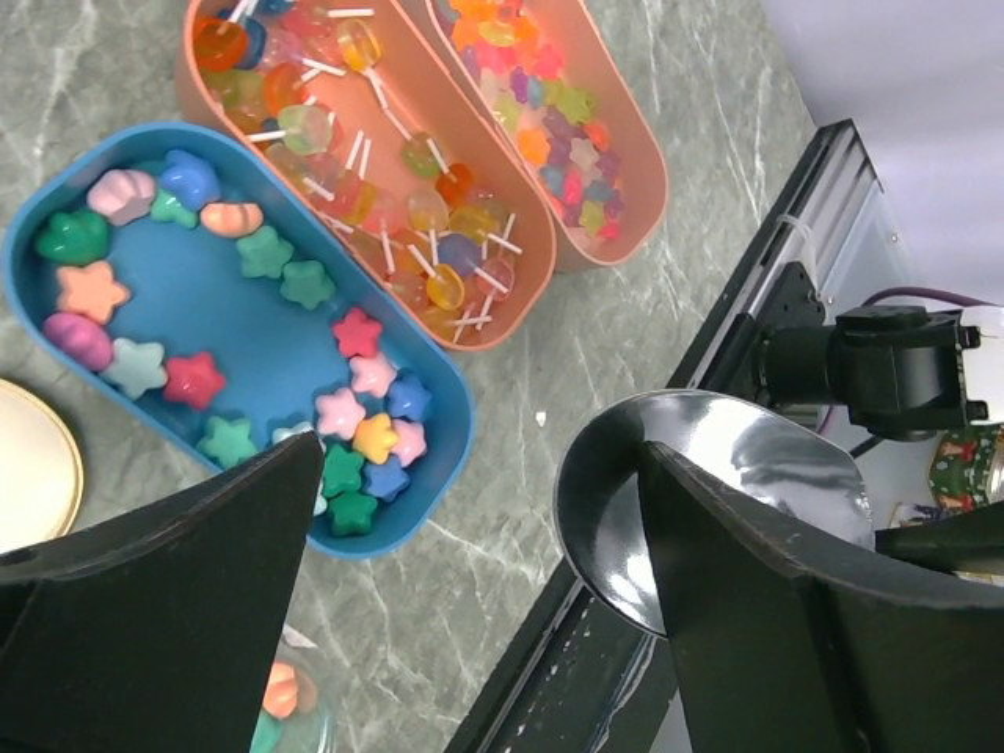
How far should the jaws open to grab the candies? My estimate is 21 mm.
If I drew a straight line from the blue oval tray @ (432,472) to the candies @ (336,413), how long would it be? They're about 54 mm apart.
